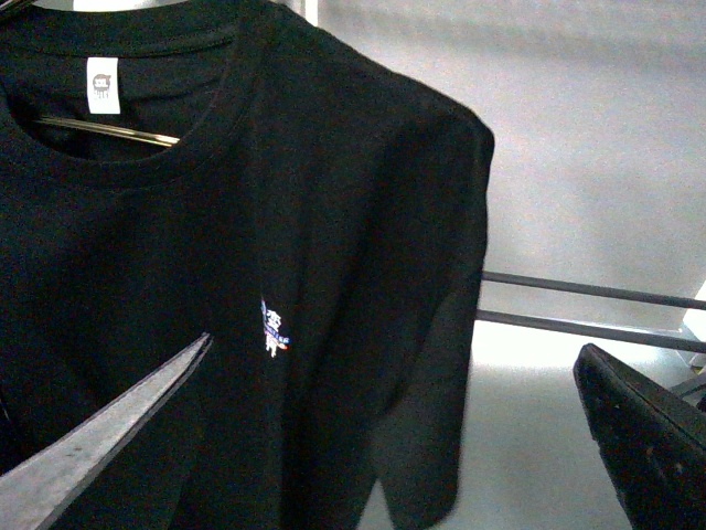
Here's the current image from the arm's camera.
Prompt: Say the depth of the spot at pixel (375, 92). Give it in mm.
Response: I'd estimate 233 millimetres.

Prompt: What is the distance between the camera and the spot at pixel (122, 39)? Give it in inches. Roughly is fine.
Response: Approximately 9 inches.

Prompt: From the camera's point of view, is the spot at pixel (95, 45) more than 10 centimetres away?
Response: yes

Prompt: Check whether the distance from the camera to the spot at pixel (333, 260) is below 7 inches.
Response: no

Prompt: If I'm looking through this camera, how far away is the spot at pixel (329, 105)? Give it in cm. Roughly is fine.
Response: About 23 centimetres.

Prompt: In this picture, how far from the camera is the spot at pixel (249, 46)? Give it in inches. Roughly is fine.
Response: It's 9 inches away.

